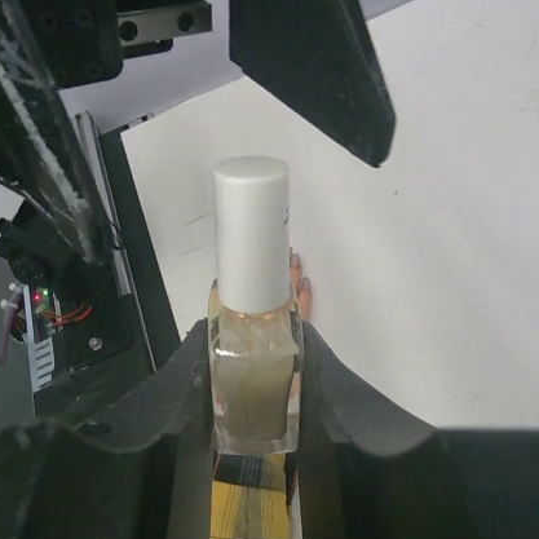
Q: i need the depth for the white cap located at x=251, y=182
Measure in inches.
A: 3.9 inches
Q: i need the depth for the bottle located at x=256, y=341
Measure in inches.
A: 4.2 inches
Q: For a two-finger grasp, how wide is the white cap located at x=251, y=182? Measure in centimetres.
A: 1.5 centimetres
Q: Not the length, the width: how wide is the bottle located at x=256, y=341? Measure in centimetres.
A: 1.9 centimetres
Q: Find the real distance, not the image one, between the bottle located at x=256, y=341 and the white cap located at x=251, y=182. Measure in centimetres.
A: 3.3 centimetres
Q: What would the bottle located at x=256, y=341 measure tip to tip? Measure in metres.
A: 0.067 metres
